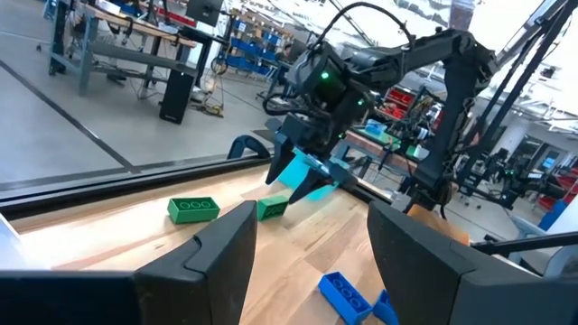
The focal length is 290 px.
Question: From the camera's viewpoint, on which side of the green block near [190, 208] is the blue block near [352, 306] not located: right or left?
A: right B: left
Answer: B

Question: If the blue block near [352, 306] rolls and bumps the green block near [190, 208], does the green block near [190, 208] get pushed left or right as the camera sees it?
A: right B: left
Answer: B

